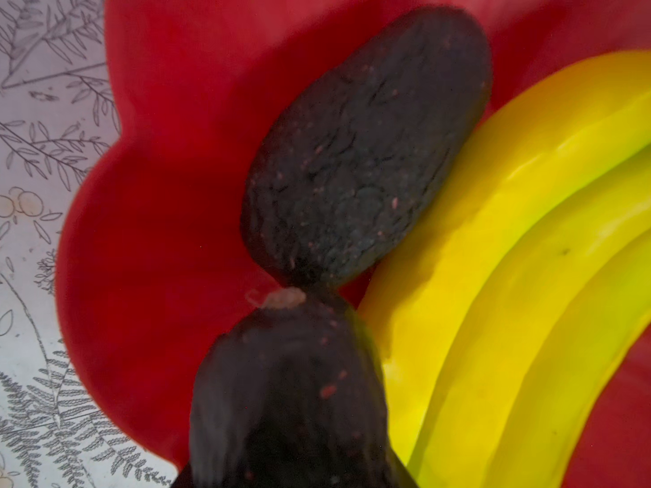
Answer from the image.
to get to the red scalloped fruit bowl @ x=211, y=64, which way does the gripper go and how far on each axis
a) 0.9 inches right / 3.9 inches up / 1.5 inches forward
b) 0.9 inches right / 3.9 inches down / 1.5 inches forward
c) 0.9 inches left / 3.9 inches down / 1.5 inches forward
d) 0.9 inches left / 3.9 inches up / 1.5 inches forward
Answer: d
